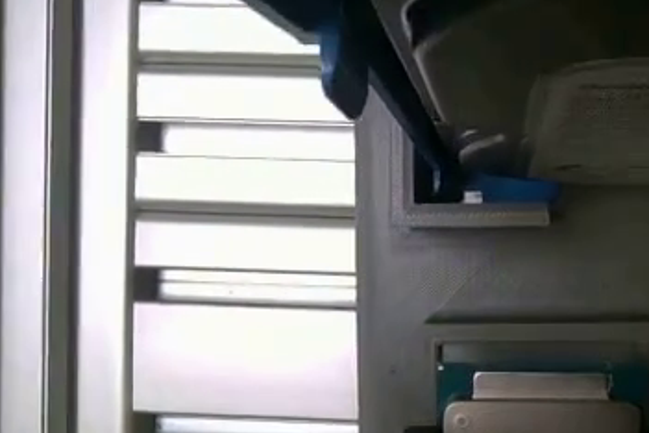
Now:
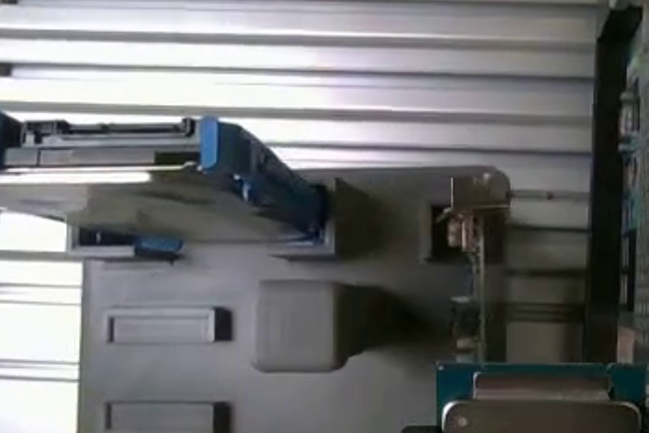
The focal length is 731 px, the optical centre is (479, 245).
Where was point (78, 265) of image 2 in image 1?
[339, 232]
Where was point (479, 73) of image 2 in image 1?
out of view
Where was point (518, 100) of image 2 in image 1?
out of view
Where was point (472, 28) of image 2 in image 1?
out of view
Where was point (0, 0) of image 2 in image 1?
out of view
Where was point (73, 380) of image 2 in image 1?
out of view
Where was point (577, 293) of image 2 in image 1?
out of view
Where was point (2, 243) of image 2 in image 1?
[184, 189]
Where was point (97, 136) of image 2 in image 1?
out of view
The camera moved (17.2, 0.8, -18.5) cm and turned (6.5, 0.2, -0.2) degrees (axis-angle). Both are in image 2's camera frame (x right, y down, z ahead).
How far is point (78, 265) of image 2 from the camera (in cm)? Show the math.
In image 1: (339, 232)
Lens distortion: small
With the camera's turn undone = (339, 232) rotated by (-6.5, -0.2, 0.2) degrees = (336, 315)
Disparity in x = 336 - 78 = 258 px
Pixels from centre = 336 - 479 = -143 px
Depth = (focal length * move right - pixels from centre * move ahead) / disparity = (731 * 17.2 - (-143) * (-18.5)) / 258 = (12573.2 - 2645.5) / 258 = 9927.7 / 258 = 38.5 cm
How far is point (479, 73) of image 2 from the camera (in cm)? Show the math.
In image 1: out of view, so can't triangulate
Estimated depth ≈ 38.1 cm
